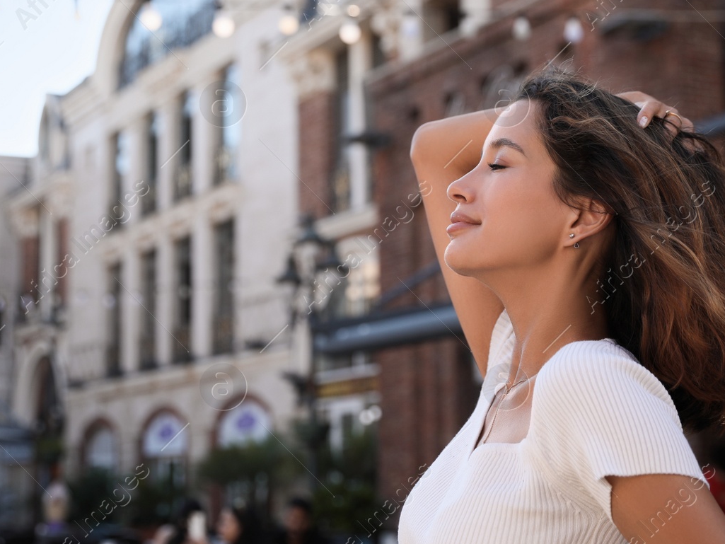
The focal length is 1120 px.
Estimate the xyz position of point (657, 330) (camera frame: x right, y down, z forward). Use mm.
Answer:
(323, 63, 1226)

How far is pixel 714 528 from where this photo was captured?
996 mm

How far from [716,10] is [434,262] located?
3464 mm

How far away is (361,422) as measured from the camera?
1695 centimetres

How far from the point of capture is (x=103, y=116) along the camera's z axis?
26637mm

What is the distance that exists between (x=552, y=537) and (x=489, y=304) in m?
0.58

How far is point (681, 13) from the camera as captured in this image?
31.3ft

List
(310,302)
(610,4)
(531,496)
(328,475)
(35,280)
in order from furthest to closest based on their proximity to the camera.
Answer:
(35,280), (328,475), (310,302), (610,4), (531,496)

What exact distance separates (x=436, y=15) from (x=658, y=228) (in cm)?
1398

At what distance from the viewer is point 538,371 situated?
124 cm

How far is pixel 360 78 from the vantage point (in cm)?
1768

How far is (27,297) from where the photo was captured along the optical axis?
1185 inches

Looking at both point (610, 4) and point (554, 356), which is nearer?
point (554, 356)

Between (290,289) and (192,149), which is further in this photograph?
(192,149)

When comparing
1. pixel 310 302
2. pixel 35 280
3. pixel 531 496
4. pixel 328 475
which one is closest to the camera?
pixel 531 496

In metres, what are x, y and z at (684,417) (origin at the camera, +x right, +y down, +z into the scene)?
(0.38, 0.17, 1.31)

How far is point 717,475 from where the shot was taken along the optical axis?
8697 mm

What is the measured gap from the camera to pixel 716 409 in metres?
1.29

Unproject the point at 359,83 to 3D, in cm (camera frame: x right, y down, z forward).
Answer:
(-4, -299, 1767)

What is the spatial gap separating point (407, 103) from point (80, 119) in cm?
1680

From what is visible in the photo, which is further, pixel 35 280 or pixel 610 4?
pixel 35 280

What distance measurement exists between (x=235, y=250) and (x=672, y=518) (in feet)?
66.1

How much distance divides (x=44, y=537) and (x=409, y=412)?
407 cm
